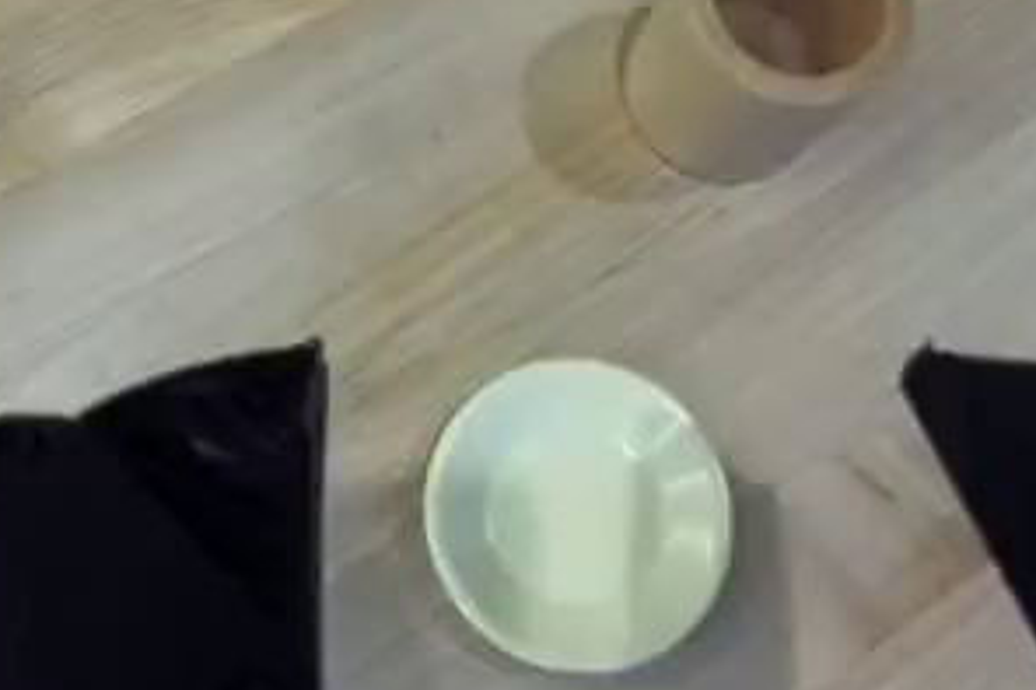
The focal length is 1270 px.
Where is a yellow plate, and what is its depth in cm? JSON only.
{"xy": [579, 495], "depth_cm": 33.5}
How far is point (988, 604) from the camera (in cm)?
33.7
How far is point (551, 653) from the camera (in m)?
0.319
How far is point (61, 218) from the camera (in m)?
0.351
